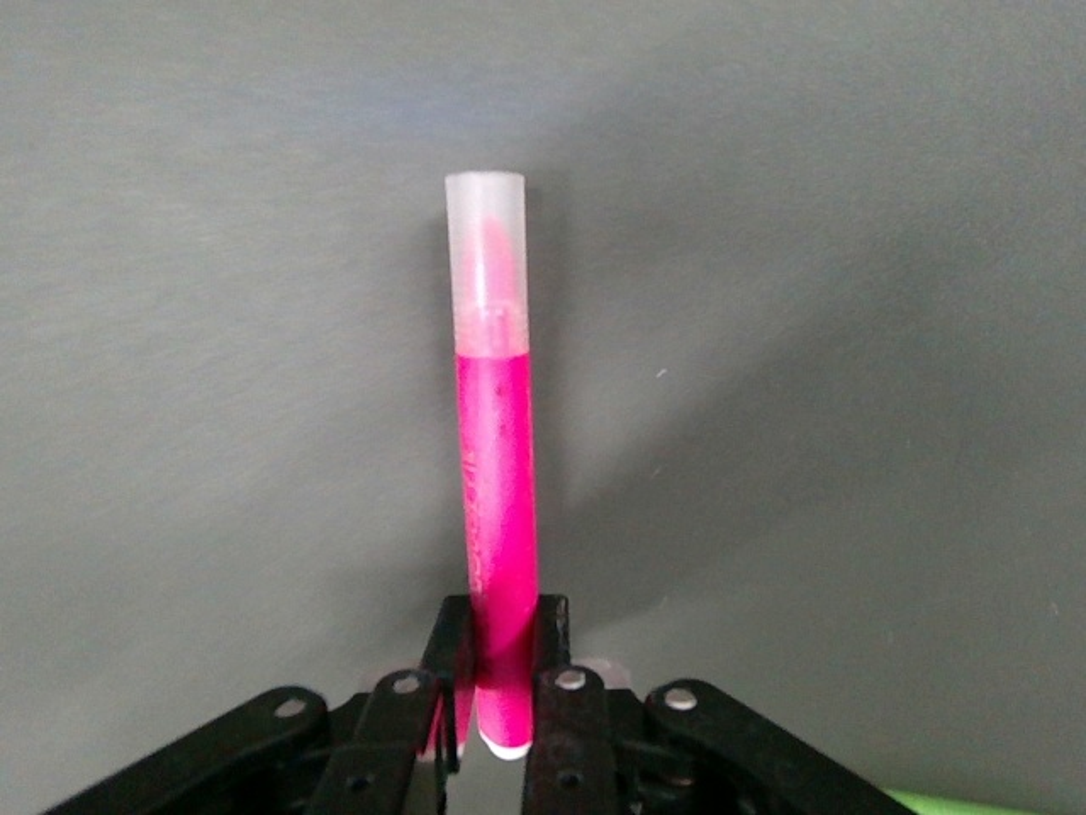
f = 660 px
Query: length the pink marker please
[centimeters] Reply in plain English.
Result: Roughly 13.0 cm.
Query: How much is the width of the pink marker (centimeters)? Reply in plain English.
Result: It measures about 1.5 cm.
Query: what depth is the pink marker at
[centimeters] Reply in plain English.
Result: It's roughly 12.3 cm from the lens.
